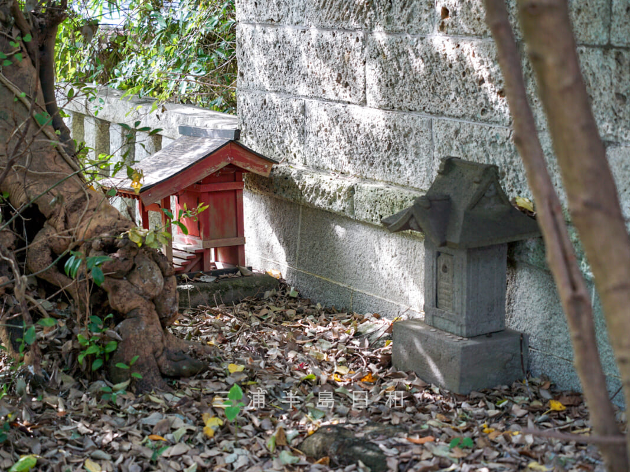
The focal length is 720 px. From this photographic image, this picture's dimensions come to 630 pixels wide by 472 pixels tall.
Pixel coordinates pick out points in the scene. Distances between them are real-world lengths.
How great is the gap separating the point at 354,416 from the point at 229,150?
76.1 inches

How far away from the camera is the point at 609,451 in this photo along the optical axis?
1.40m

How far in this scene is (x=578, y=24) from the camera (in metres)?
3.00

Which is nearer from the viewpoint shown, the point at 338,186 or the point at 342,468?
the point at 342,468

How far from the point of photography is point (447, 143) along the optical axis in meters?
3.63

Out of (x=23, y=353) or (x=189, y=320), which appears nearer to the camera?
(x=23, y=353)

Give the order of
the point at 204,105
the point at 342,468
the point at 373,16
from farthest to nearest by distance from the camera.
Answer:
the point at 204,105 > the point at 373,16 > the point at 342,468

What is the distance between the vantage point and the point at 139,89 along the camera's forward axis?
21.5 feet

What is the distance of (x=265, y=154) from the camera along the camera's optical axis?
193 inches

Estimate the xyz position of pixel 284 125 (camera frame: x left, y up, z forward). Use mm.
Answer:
(198, 723, 4713)

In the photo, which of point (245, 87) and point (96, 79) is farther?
point (96, 79)

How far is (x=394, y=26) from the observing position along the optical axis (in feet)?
12.6

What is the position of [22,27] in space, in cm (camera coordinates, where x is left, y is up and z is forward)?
(140, 100, 342)

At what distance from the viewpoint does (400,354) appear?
140 inches

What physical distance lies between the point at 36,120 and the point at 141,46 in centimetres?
388

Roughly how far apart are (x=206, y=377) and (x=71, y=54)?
15.5ft

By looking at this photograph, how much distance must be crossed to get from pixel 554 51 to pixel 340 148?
3106 mm

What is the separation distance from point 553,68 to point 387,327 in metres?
2.83

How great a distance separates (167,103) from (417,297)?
131 inches

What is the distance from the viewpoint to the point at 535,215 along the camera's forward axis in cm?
325

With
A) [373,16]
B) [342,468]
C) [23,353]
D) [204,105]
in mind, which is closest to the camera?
[342,468]

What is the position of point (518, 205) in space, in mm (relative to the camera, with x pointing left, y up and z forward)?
(-935, 142, 3309)

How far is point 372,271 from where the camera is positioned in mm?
4227
